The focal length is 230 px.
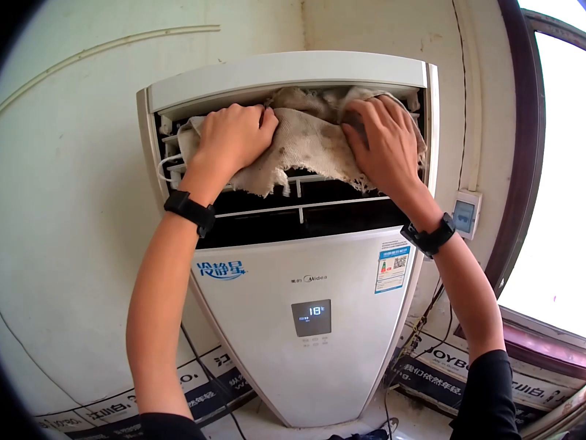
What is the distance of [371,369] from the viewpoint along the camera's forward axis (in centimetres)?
56.2

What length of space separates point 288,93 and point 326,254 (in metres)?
0.260

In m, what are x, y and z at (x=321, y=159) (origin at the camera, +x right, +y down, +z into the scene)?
(0.035, -0.076, 0.272)

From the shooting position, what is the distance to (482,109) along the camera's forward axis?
0.373 m

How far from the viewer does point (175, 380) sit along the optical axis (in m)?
0.176

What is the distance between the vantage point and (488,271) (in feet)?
1.616

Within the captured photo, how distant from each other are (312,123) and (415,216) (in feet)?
0.594

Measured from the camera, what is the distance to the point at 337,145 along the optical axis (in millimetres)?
283

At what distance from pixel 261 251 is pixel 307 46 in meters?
0.851

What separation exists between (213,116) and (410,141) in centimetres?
26.5

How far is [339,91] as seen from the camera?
10.89 inches

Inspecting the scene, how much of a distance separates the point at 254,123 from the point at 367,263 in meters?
0.296

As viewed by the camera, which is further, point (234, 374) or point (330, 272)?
point (234, 374)

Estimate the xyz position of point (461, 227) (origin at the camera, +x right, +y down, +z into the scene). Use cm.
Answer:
(47.0, 2.2, 49.8)

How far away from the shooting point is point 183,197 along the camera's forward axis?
0.209 meters

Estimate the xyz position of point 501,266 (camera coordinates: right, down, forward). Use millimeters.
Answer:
(637, 148, 456)

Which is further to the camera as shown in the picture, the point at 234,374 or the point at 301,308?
the point at 234,374

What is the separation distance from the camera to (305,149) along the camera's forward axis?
26.6cm

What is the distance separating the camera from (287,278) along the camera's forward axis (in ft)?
1.267

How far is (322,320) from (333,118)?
386 mm
